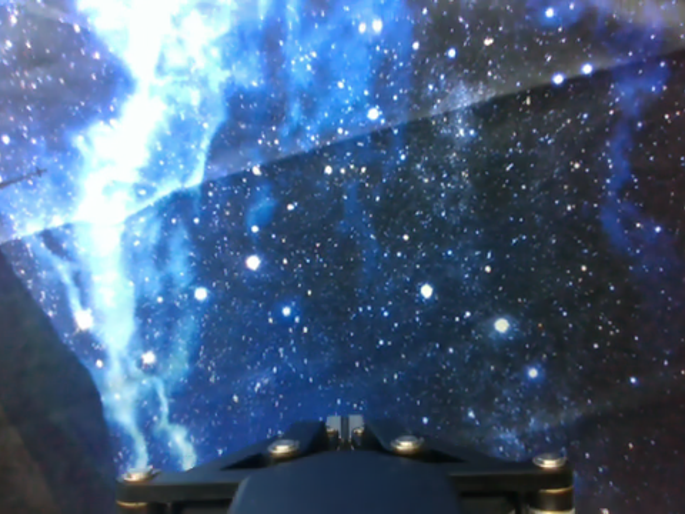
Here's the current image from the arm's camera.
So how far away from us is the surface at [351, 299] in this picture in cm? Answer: ~42.4 cm
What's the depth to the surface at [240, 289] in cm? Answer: ~42.4 cm
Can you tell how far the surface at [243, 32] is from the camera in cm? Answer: ~40.0 cm
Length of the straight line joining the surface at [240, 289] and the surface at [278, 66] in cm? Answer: ~13.6 cm
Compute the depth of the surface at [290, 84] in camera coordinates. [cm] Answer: ~40.4 cm
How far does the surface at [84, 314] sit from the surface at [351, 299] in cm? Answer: ~16.4 cm
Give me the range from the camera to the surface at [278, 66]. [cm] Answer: ~40.3 cm
